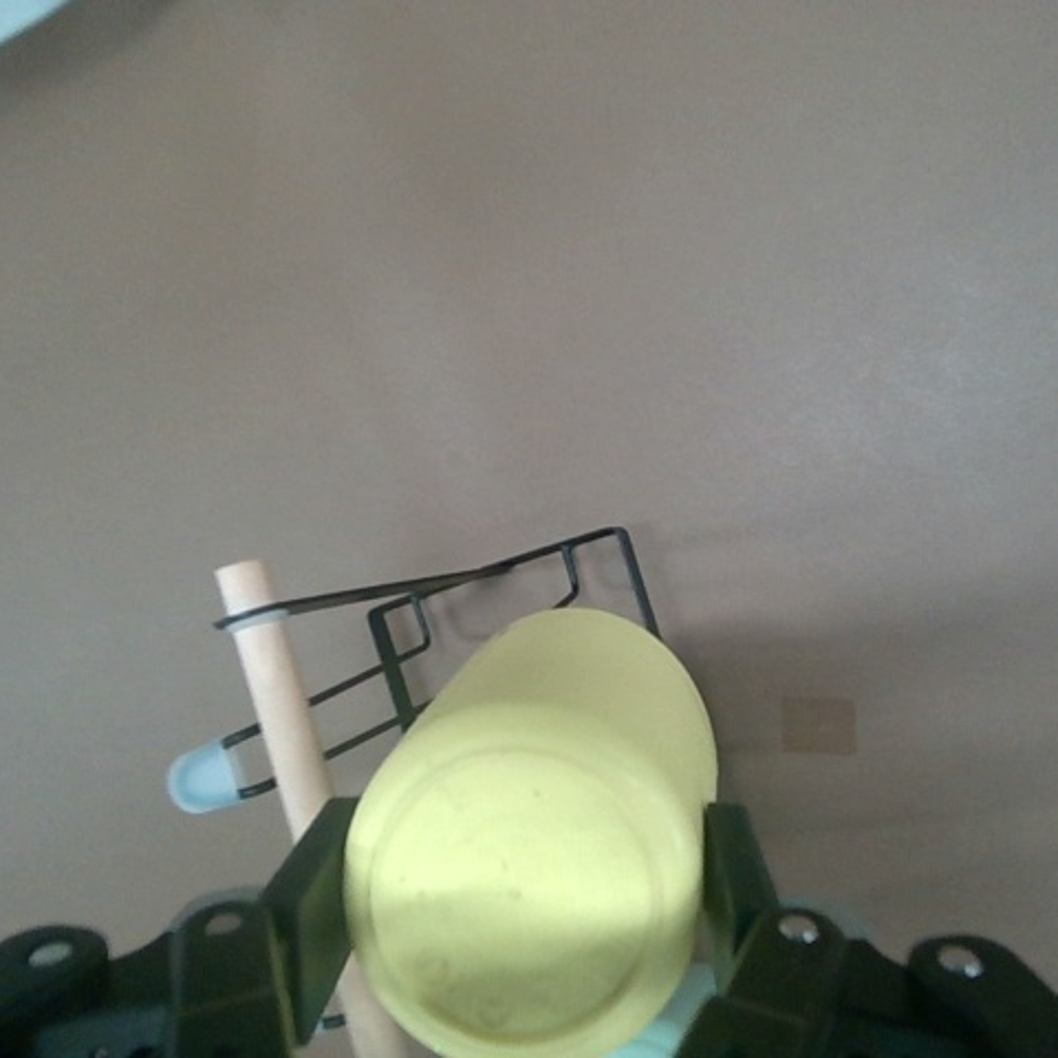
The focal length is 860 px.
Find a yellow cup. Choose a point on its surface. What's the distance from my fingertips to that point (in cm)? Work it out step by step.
Where the fingertips would meet: at (542, 843), depth ≈ 16.4 cm
Yellow cup: at (536, 849), depth ≈ 12.8 cm
Ahead = object depth - fingertip depth = 12.8 - 16.4 = -3.6 cm
Right of the fingertips ≈ 0.2 cm
Down from the fingertips ≈ -1.2 cm
Straight-line distance = √(ahead² + right² + down²) = √((-3.6)² + 0.2² + (-1.2)²) = 3.8 cm
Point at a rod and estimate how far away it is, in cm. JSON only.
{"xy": [274, 693], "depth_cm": 22.9}
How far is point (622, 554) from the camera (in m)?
0.376
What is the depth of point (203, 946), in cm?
10.9
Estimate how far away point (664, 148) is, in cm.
36.8
